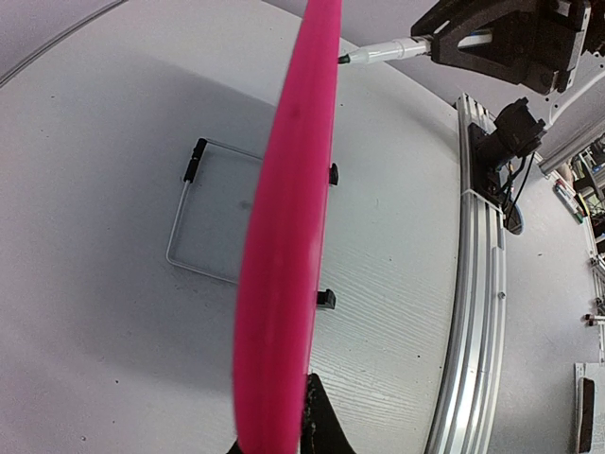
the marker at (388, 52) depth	12.4 cm
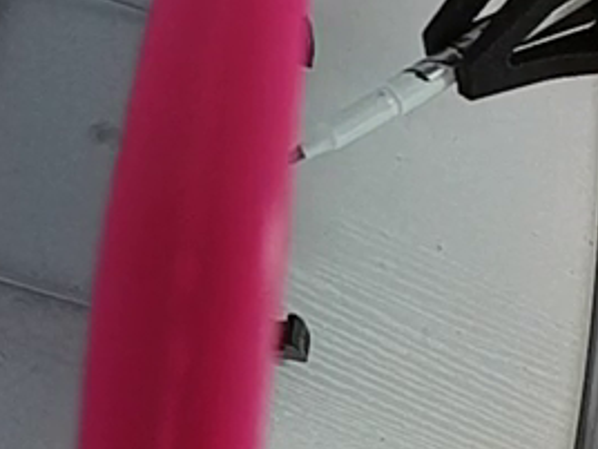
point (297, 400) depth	32.5 cm
